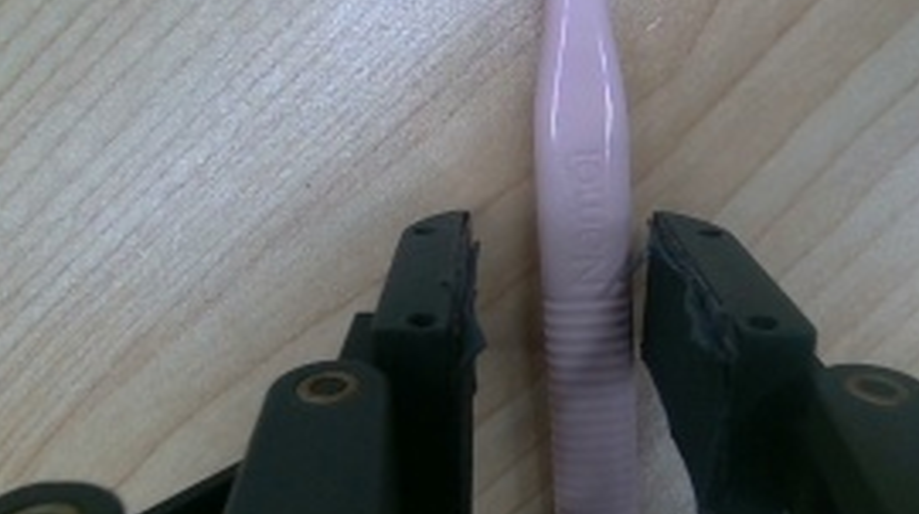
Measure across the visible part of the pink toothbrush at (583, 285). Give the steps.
Actual span ≈ 1.1 cm
Opposite edges: (541, 287), (626, 284)
Apparent span = √((626 − 541)² + (287 − 284)²) = 85 px
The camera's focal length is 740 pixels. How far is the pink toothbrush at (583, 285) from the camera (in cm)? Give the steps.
Depth = focal length × actual span ÷ apparent span = 740 × 1.1 ÷ 85 = 9.6 cm
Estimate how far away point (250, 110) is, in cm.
10.5
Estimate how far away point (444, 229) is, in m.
0.095
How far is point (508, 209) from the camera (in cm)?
11.0
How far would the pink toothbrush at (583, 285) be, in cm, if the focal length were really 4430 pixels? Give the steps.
Depth = focal length × actual span ÷ apparent span = 4430 × 1.1 ÷ 85 = 57.3 cm
